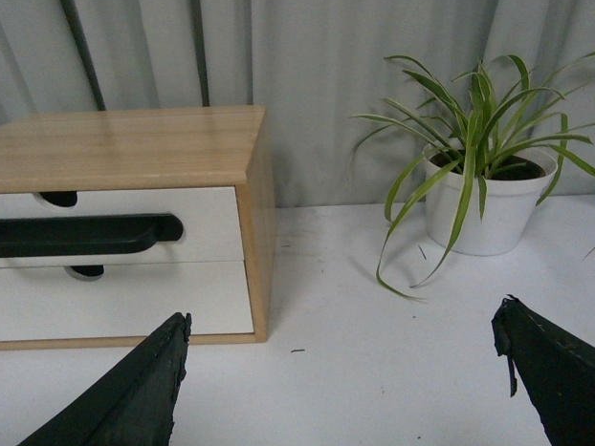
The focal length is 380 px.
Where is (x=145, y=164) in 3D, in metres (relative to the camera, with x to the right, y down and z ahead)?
(-0.135, -0.052, 0.339)

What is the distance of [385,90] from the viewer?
57.5 centimetres

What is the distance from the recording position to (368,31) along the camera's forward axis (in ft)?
1.744

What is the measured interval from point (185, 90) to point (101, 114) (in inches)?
4.67

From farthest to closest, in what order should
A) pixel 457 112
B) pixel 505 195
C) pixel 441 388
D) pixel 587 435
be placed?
pixel 457 112, pixel 505 195, pixel 441 388, pixel 587 435

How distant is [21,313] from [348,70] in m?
0.510

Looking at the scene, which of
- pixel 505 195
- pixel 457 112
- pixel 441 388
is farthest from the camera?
pixel 457 112

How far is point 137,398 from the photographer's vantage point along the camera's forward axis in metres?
0.074

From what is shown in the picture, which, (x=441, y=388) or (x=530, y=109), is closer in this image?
(x=441, y=388)

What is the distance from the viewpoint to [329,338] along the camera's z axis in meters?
0.425

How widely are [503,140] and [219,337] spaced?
1.508 feet

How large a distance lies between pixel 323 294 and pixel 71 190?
306 mm

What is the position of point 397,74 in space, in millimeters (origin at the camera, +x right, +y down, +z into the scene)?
(148, -220, 564)

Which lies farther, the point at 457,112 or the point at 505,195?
the point at 457,112

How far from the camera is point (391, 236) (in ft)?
1.952

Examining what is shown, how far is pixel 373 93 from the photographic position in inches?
22.71

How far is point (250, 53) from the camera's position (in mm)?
542

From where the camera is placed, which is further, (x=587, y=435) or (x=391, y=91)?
(x=391, y=91)

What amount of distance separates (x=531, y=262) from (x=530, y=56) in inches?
11.46

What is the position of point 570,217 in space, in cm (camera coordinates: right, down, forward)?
(44.7, -0.9, 61.8)

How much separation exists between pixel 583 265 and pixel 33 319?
0.685 meters

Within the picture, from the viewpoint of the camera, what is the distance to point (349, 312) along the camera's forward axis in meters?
0.460

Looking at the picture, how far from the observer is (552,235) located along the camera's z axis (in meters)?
0.580
